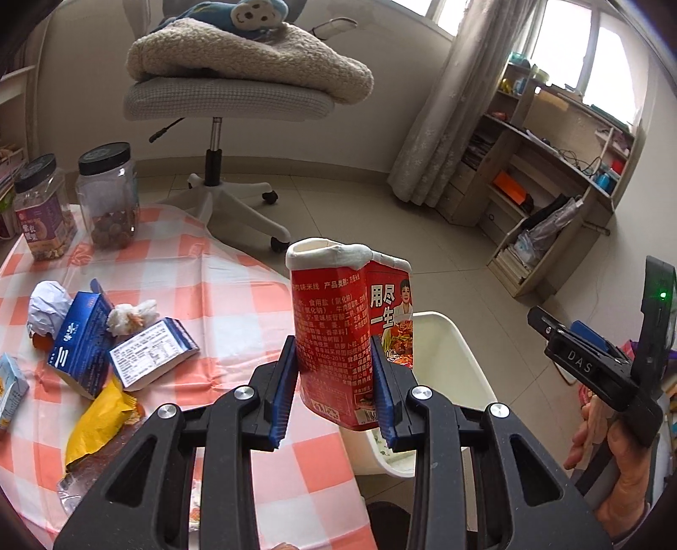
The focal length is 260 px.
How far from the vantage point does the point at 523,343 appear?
2.793 feet

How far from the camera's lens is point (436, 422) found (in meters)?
0.060

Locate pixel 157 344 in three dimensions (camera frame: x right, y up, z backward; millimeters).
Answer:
(-193, -70, -233)

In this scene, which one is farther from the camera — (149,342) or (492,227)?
(492,227)

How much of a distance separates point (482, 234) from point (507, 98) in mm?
1000

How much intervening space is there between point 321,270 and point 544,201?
1.647 metres

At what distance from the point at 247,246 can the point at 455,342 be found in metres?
0.664

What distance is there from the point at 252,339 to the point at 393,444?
26.3 cm

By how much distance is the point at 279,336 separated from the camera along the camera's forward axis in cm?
31.4

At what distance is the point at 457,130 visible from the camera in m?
1.054

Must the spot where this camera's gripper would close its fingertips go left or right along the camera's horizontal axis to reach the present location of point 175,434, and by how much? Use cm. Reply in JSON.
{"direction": "left", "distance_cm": 4.3}

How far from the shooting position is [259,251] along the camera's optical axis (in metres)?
0.802

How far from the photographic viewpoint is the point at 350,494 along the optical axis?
0.195m

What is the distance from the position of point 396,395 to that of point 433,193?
4.871 ft

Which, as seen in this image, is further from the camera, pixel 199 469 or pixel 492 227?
pixel 492 227

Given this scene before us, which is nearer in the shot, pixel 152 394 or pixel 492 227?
pixel 152 394

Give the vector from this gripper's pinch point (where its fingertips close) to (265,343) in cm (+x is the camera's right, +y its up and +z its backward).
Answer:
(-8.2, -4.1, -17.0)

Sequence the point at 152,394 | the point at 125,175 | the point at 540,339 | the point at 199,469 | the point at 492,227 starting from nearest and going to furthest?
1. the point at 199,469
2. the point at 152,394
3. the point at 125,175
4. the point at 540,339
5. the point at 492,227

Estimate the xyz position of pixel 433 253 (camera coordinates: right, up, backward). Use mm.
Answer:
(454, 123, -1124)

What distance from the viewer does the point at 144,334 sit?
0.234 metres

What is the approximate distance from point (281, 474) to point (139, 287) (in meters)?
0.298

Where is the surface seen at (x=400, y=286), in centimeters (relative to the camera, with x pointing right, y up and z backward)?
(3.7, -0.4, -13.9)

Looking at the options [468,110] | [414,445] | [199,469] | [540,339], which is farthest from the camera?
[468,110]

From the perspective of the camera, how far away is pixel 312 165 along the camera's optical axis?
1.290 m

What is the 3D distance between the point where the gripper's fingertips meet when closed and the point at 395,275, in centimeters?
5.0

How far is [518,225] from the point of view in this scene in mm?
1044

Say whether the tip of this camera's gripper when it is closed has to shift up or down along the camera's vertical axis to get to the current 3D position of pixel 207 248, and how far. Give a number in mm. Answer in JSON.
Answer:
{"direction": "up", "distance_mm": 85}
